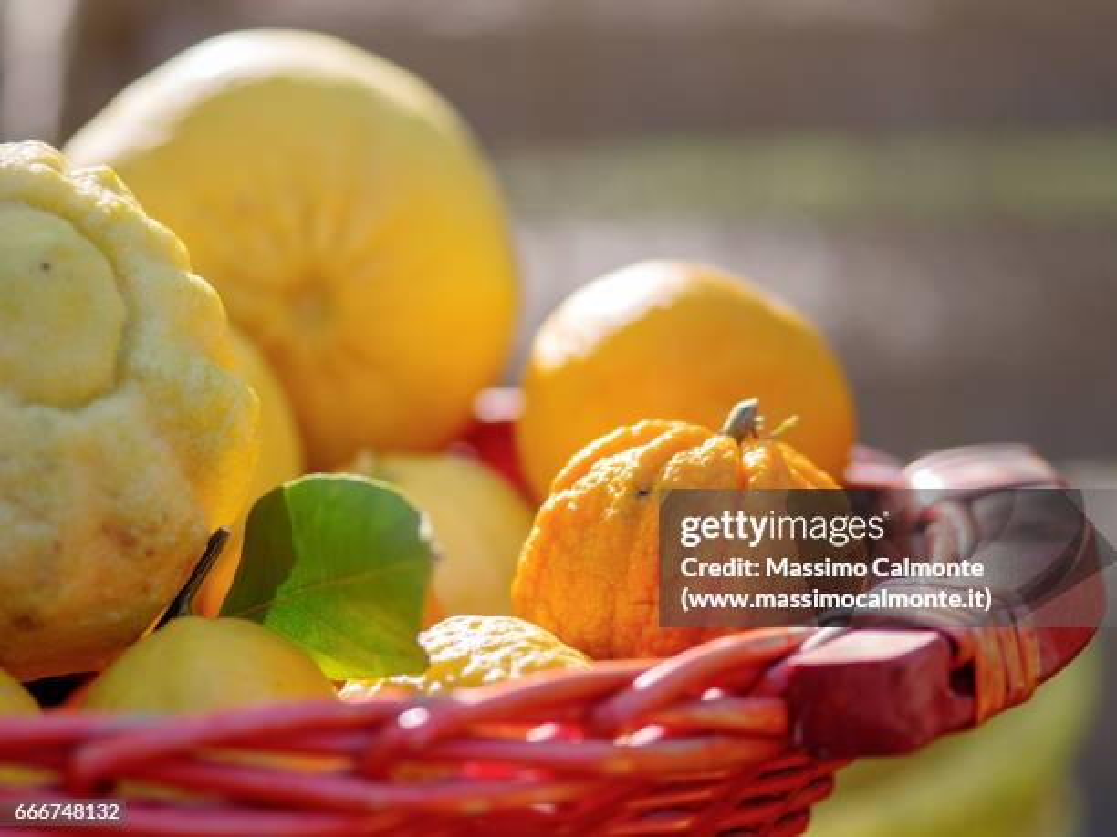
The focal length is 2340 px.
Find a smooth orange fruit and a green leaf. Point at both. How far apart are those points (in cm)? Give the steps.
Smooth orange fruit: pixel (678, 363), depth: about 59.1 cm
Green leaf: pixel (338, 573), depth: about 46.4 cm
Gap across the image: about 8.6 cm
Depth gap = 59.1 - 46.4 = 12.7 cm
Total distance = sqrt(gap across the image^2 + depth gap^2) = sqrt(8.6^2 + 12.7^2) = 15.3 cm
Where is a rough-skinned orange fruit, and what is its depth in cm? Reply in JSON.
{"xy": [621, 527], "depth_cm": 50.3}
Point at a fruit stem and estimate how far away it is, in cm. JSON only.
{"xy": [194, 580], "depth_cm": 47.7}
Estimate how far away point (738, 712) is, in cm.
43.5
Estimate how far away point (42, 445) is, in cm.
45.6
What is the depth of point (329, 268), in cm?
64.9
